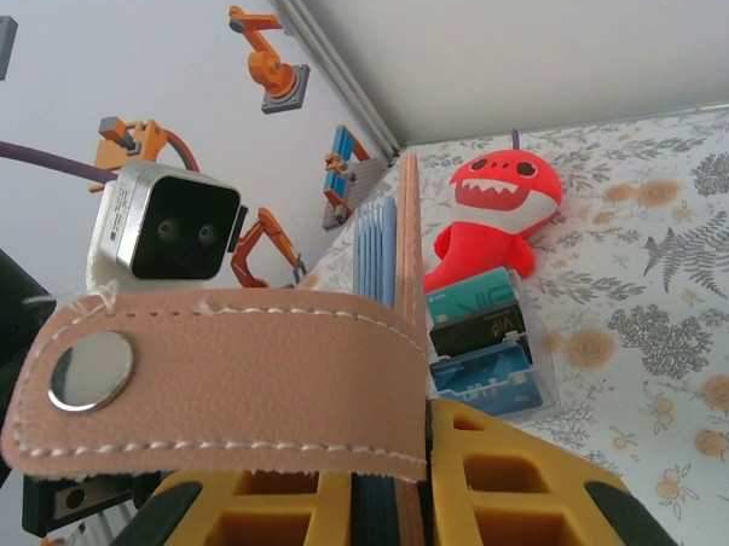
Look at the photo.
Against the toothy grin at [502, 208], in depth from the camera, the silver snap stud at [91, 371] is closer.
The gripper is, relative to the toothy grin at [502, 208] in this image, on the left.
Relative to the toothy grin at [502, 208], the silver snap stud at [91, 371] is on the left in the image.
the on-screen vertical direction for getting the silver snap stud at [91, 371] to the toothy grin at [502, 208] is up
